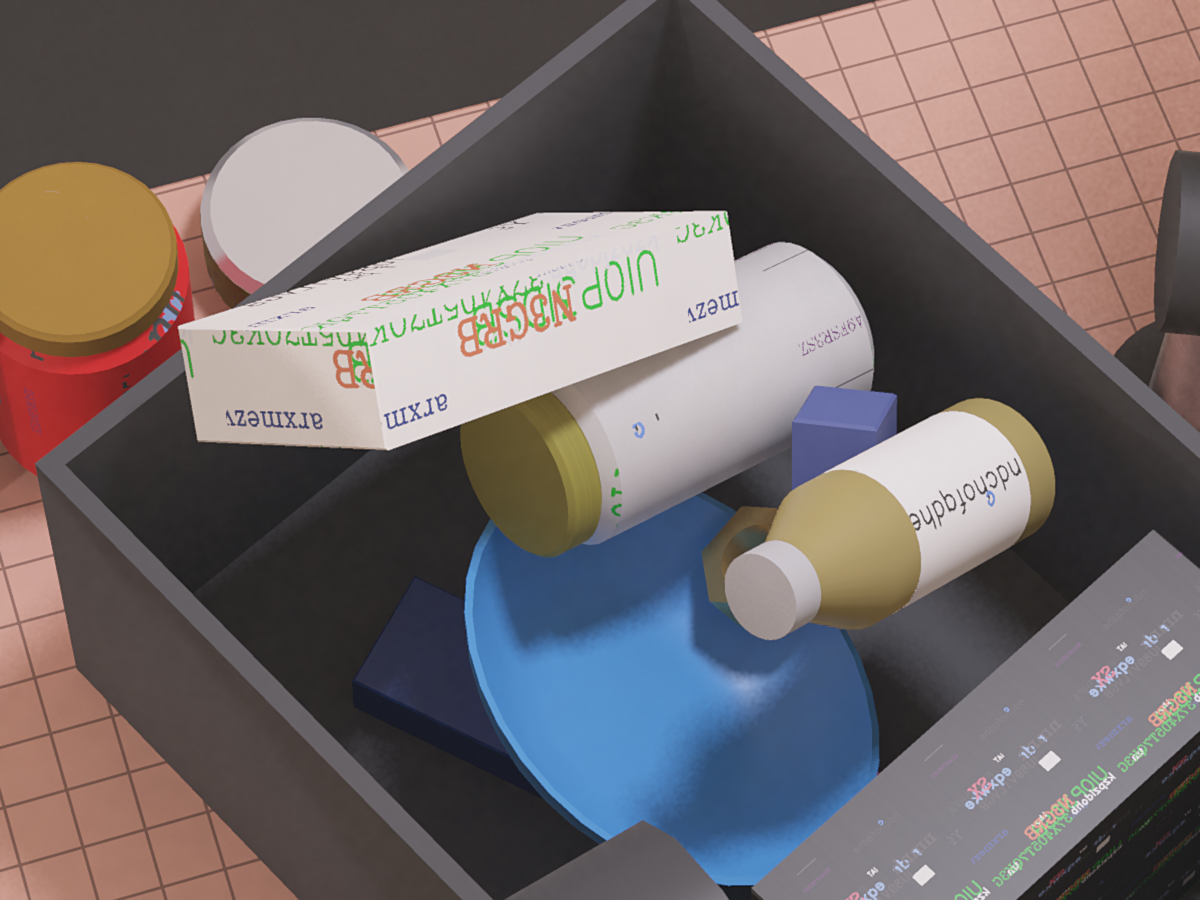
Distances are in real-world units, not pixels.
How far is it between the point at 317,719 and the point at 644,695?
0.429ft

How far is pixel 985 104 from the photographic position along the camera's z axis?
168.2 cm

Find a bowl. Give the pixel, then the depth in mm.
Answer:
(665, 695), 1505 mm

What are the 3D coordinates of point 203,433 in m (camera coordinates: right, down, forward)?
(-0.132, -0.005, 1.383)

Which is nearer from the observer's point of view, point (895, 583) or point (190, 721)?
point (895, 583)

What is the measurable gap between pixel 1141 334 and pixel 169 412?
391 mm

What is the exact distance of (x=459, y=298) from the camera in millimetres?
1350

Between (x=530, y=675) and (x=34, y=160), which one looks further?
(x=34, y=160)

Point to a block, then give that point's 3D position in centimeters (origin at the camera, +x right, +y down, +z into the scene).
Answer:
[838,428], at (8.2, -0.7, 144.0)

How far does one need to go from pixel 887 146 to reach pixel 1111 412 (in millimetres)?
256

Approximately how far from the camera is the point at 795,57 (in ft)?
5.544

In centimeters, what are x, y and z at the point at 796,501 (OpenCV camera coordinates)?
(6.5, 1.7, 138.3)

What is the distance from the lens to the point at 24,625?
1565 mm

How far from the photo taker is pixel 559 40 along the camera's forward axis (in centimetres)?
244.2

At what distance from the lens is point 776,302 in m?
1.468

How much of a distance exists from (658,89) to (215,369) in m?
0.262

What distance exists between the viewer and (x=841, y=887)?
1.355 m

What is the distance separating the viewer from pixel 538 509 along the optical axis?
1434mm
